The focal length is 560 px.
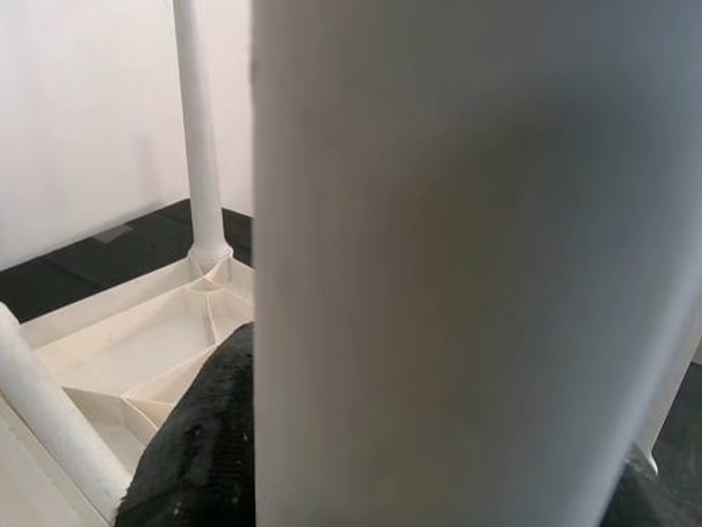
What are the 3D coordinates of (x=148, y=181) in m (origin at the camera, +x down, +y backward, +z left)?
(-0.121, -0.800, 0.297)

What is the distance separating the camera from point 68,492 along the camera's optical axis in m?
0.35

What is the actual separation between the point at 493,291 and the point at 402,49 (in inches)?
0.97

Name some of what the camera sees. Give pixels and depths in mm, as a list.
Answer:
- leg [471,287]: 53 mm

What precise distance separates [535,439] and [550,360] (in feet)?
0.03

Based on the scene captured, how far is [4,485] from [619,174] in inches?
16.57

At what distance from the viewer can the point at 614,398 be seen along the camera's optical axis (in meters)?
0.06

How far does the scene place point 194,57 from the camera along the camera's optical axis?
1.597 feet

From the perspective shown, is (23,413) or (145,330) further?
(145,330)

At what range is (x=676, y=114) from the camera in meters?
0.05

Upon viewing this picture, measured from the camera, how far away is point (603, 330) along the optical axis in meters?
0.06

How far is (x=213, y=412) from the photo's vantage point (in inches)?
2.72

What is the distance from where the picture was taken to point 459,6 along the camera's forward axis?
51 millimetres

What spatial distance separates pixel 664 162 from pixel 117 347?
0.50 m

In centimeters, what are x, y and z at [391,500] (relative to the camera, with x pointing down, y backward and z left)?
(2.7, -6.2, -0.5)

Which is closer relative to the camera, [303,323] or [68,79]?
[303,323]

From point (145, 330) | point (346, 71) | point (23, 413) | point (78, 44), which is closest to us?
point (346, 71)

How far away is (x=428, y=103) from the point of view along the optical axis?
0.05 metres
